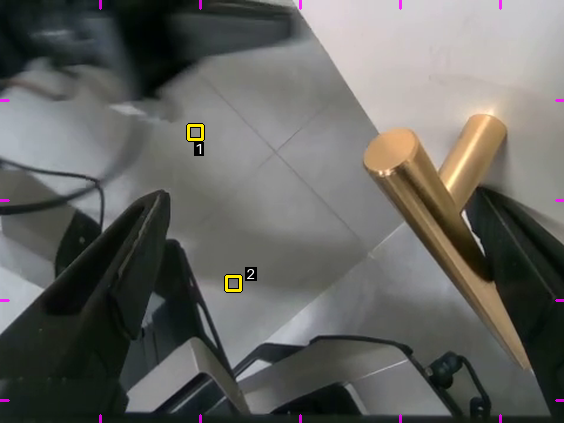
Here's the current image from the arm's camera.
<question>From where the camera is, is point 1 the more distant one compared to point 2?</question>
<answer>No</answer>
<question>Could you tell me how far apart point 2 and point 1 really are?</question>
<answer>15.2 inches</answer>
